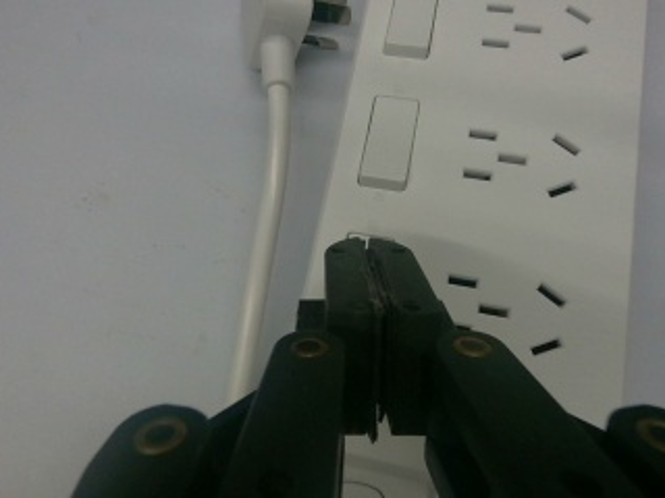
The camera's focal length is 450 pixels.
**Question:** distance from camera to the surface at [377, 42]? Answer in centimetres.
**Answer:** I'd say 14.3 centimetres.

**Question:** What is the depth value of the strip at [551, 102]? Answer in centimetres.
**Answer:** Estimated at 13.3 centimetres.

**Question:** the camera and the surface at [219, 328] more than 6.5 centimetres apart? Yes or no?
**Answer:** yes

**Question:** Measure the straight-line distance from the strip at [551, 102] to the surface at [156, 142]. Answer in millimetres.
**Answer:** Approximately 137 millimetres.

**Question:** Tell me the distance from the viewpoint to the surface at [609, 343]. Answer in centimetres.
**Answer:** 11.7 centimetres, roughly.

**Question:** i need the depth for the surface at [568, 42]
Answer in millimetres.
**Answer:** Around 137 millimetres.

